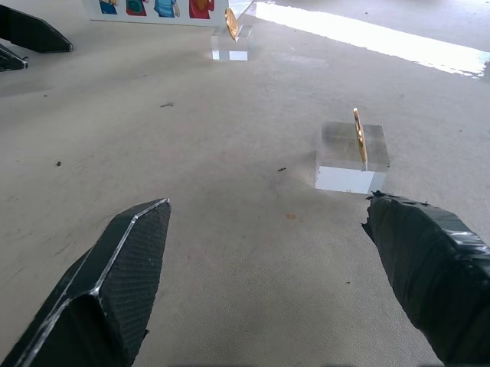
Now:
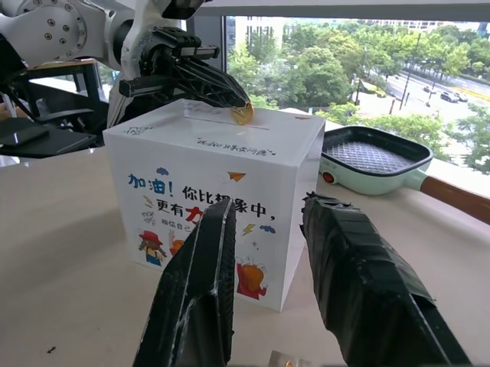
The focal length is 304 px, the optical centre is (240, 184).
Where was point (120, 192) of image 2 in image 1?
out of view
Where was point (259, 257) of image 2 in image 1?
out of view
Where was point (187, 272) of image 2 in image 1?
on the gripper
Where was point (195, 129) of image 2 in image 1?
out of view
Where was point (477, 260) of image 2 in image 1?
out of view
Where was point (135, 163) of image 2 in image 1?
out of view
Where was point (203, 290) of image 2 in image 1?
on the gripper
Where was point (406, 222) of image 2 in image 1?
out of view
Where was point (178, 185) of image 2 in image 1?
out of view
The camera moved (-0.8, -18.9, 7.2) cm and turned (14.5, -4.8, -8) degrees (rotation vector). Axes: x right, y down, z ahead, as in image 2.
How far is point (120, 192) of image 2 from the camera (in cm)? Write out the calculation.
Same point in image 1: out of view, so can't triangulate
Depth ≈ 25.8 cm
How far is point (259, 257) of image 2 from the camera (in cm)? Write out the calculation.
Same point in image 1: out of view, so can't triangulate
Depth ≈ 22.3 cm
